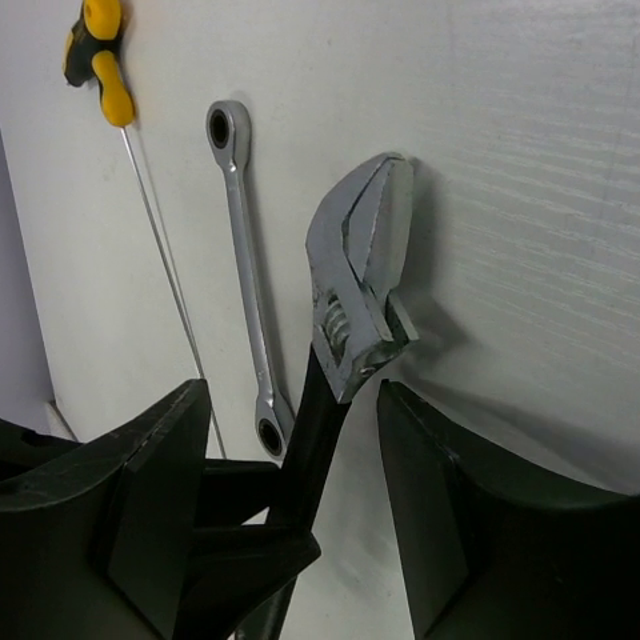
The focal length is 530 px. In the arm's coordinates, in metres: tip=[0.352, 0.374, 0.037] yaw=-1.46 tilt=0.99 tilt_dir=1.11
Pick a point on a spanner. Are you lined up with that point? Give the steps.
Spanner: pixel (356, 280)
Where the gripper would land if lowered straight down: (308, 384)
Offset right in the picture ≈ 0.017 m
Offset up in the picture ≈ 0.034 m
Picture right, in the arm's axes = (cos(yaw), sin(yaw)) = (cos(-1.46), sin(-1.46)) = (0.111, -0.994)
Picture up, in the arm's axes = (-sin(yaw), cos(yaw)) = (0.994, 0.111)
Move = offset right * picture right + offset up * picture up = 0.017 * (0.111, -0.994) + 0.034 * (0.994, 0.111) = (0.036, -0.013) m
Target = tip + move = (0.352, 0.374) + (0.036, -0.013) = (0.388, 0.361) m
Length of the move = sqrt(0.036^2 + (-0.013)^2) = 0.038 m
Lined up (within 0.02 m)? 0.038 >= 0.02, so no
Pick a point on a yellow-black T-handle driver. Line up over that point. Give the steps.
Yellow-black T-handle driver: pixel (98, 55)
Where the gripper would land if lowered straight down: (308, 384)
Offset right in the picture ≈ -0.160 m
Offset up in the picture ≈ 0.098 m
Picture right, in the arm's axes = (cos(yaw), sin(yaw)) = (cos(-1.46), sin(-1.46)) = (0.111, -0.994)
Picture up, in the arm's axes = (-sin(yaw), cos(yaw)) = (0.994, 0.111)
Move = offset right * picture right + offset up * picture up = -0.160 * (0.111, -0.994) + 0.098 * (0.994, 0.111) = (0.080, 0.170) m
Target = tip + move = (0.352, 0.374) + (0.080, 0.170) = (0.432, 0.544) m
Length of the move = sqrt(0.080^2 + 0.170^2) = 0.188 m
Lined up before the move (within 0.02 m)? 0.188 >= 0.02, so no
